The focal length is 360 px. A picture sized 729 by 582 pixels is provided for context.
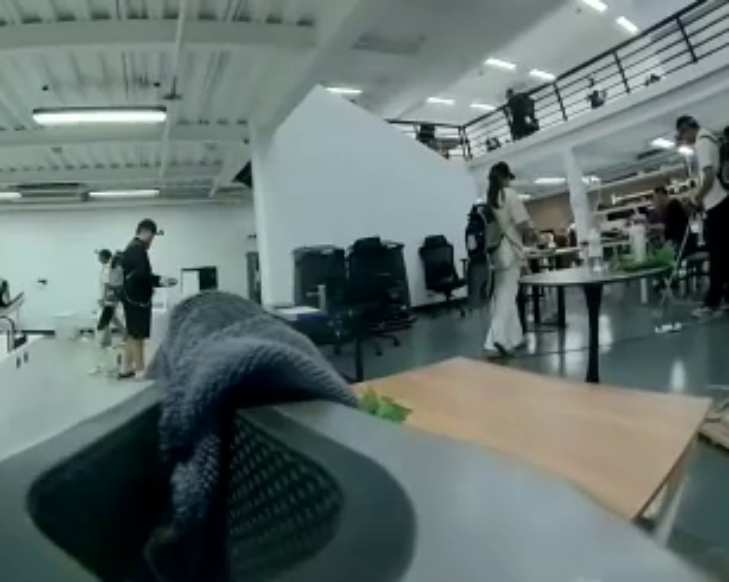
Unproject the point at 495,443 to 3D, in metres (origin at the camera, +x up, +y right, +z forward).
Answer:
(-0.389, 0.350, 0.996)

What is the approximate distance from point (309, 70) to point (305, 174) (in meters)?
1.901

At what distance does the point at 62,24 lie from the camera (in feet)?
4.149

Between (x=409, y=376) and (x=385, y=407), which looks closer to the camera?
(x=385, y=407)

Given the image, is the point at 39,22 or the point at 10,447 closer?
the point at 39,22

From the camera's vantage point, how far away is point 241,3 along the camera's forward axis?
1761 mm

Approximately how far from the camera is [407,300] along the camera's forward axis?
467.4cm

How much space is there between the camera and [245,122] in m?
3.796

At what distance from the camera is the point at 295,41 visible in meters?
2.179

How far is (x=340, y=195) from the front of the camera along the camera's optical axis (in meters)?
4.689

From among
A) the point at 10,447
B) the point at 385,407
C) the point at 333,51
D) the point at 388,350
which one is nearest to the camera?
the point at 385,407

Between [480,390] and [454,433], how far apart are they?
0.341 m

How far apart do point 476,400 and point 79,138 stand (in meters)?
4.165

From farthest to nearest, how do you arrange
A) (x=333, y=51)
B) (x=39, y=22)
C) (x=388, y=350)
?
1. (x=388, y=350)
2. (x=333, y=51)
3. (x=39, y=22)

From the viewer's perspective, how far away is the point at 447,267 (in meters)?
5.731

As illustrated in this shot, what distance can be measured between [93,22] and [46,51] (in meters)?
0.379

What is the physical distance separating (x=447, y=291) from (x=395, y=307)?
4.560 ft

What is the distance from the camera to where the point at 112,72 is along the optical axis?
2034 millimetres

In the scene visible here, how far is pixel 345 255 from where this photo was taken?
433.7 cm

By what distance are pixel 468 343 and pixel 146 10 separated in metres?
4.098

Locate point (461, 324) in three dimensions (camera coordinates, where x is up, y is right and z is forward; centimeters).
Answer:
(-42.0, 120.8, 486.8)

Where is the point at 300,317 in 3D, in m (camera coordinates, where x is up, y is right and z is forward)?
(-0.182, -0.416, 2.459)

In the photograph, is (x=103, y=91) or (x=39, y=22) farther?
(x=103, y=91)
